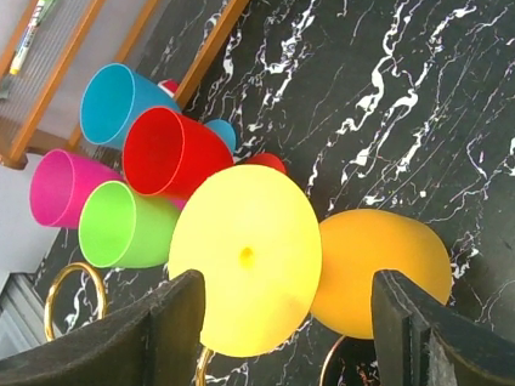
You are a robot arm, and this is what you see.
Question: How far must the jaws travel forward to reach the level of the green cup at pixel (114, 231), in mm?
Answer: Looks like 232 mm.

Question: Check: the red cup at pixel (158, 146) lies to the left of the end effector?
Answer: yes

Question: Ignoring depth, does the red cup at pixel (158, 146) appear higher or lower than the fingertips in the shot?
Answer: In the shot, the red cup at pixel (158, 146) appears higher than the fingertips.

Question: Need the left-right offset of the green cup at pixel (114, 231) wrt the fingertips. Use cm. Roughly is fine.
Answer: Best guess: 20 cm to the left.

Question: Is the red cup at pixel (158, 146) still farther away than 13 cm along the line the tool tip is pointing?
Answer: yes

